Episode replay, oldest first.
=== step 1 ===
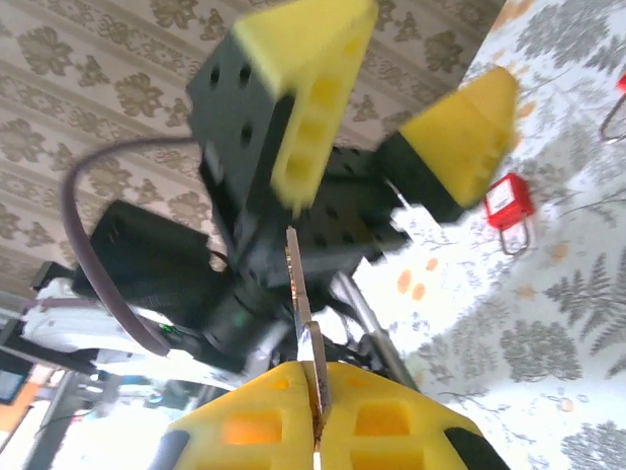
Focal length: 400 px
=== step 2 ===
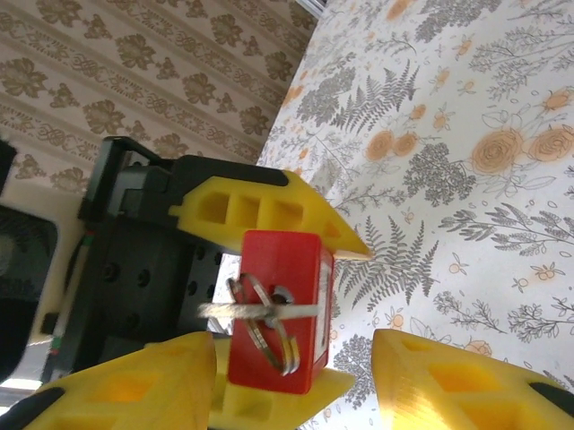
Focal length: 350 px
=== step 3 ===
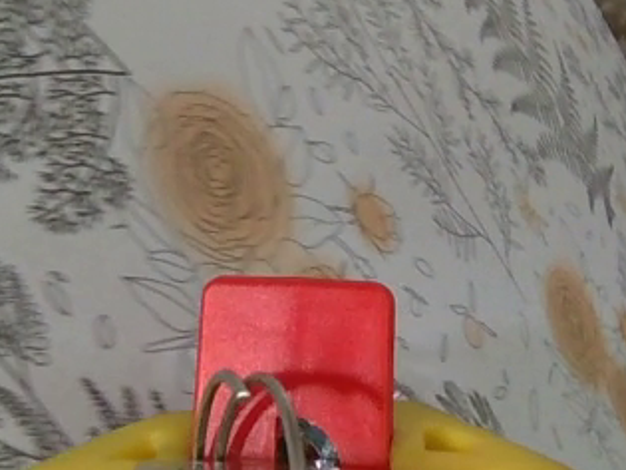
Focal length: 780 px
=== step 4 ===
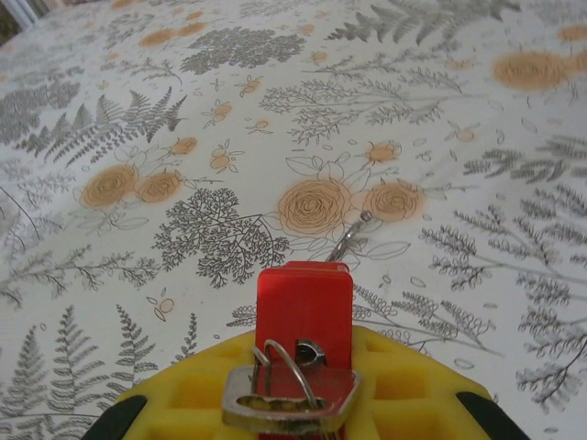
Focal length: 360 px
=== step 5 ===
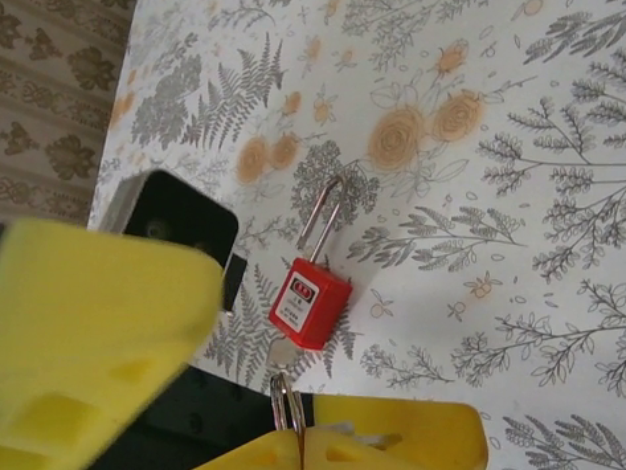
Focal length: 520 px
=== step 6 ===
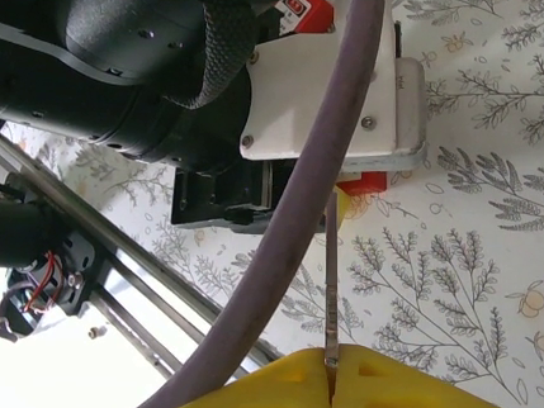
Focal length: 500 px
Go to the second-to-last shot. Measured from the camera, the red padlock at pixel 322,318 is 0.31m away.
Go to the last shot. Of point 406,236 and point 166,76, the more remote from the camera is point 406,236.
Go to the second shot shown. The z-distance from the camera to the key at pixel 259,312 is 0.08m.
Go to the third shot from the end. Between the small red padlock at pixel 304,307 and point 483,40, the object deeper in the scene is point 483,40.
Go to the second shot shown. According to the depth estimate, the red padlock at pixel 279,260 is 0.09m from the camera.
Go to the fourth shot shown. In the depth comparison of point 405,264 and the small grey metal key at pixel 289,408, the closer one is the small grey metal key at pixel 289,408.
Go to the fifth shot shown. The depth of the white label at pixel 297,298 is 0.32m.
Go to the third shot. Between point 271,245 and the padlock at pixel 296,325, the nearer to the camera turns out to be the padlock at pixel 296,325.
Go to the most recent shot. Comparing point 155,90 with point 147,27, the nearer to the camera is point 147,27.
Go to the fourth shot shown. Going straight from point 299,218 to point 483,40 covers 0.21m.
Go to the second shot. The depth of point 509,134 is 0.29m.
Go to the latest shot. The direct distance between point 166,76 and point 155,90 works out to 0.02m.
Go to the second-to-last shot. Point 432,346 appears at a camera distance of 0.26m.
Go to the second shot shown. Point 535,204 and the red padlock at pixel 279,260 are 0.24m apart.
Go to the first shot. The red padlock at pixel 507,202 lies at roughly 0.38m from the camera.
